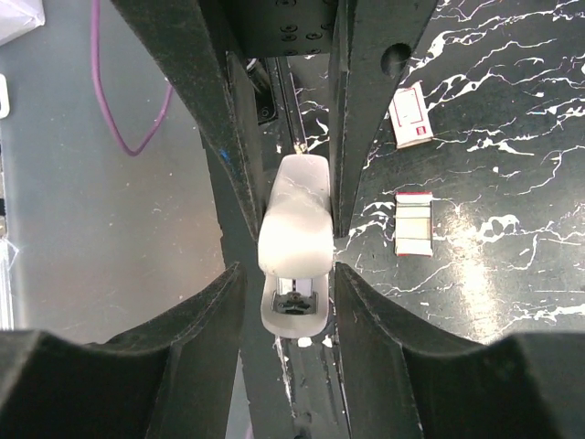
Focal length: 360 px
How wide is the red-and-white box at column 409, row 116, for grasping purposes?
1.5 inches
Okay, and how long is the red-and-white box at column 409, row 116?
2.6 inches
